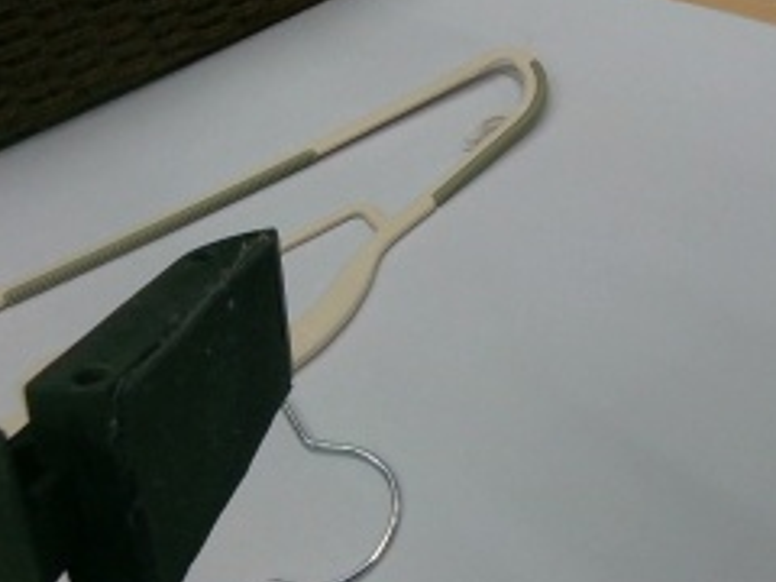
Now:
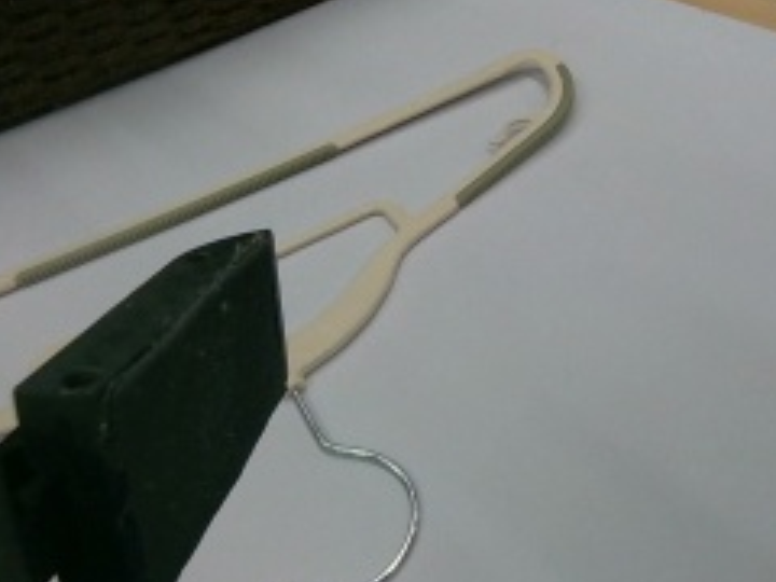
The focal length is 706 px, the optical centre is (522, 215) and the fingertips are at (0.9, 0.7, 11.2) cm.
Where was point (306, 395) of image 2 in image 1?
[291, 394]
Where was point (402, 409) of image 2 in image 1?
[383, 403]
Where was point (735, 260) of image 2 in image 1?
[713, 245]
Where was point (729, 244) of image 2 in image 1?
[706, 230]
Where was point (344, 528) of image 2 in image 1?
[327, 522]
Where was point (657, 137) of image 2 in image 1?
[632, 128]
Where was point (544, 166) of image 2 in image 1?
[520, 161]
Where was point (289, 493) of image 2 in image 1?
[272, 489]
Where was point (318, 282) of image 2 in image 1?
[300, 285]
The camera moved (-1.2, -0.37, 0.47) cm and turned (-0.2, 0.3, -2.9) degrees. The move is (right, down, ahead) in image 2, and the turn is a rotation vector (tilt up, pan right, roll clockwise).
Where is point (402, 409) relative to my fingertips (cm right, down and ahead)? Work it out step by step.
Same point in image 1: (383, 403)
Lens distortion: small
Corrected for the turn = (383, 403) rotated by (0.2, -0.3, 2.9) degrees = (370, 393)
Parallax in x = 370 - 402 = -32 px
Pixels from centre = 370 - 522 = -152 px
Depth = (focal length * move right - pixels from centre * move ahead) / parallax = (706 * (-1.2) - (-152) * 0.47) / (-32) = (-847.2 - (-71.44)) / (-32) = -775.76 / (-32) = 24.2 cm
Right of the camera = (x - centre x) * depth / focal length = (402 - 522) * 24.2 / 706 = -4.1 cm
Down from the camera = (y - centre y) * depth / focal length = (409 - 215) * 24.2 / 706 = 6.6 cm
From the fingertips = (right, down, depth) - fingertips = (-4.1, 6.6, 24.2) - (0.9, 0.7, 11.2) = (-5.0, 5.9, 13.0) cm
Would closing now pinch that exact spot? no
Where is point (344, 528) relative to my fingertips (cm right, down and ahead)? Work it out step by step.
Same point in image 1: (327, 522)
Lens distortion: small
Corrected for the turn = (327, 522) rotated by (0.2, -0.3, 2.9) degrees = (308, 509)
Parallax in x = 308 - 344 = -36 px
Pixels from centre = 308 - 522 = -214 px
Depth = (focal length * move right - pixels from centre * move ahead) / parallax = (706 * (-1.2) - (-214) * 0.47) / (-36) = (-847.2 - (-100.58)) / (-36) = -746.62 / (-36) = 20.7 cm
Right of the camera = (x - centre x) * depth / focal length = (344 - 522) * 20.7 / 706 = -5.2 cm
Down from the camera = (y - centre y) * depth / focal length = (528 - 215) * 20.7 / 706 = 9.2 cm
From the fingertips = (right, down, depth) - fingertips = (-5.2, 9.2, 20.7) - (0.9, 0.7, 11.2) = (-6.1, 8.5, 9.5) cm
Would closing now pinch that exact spot? no
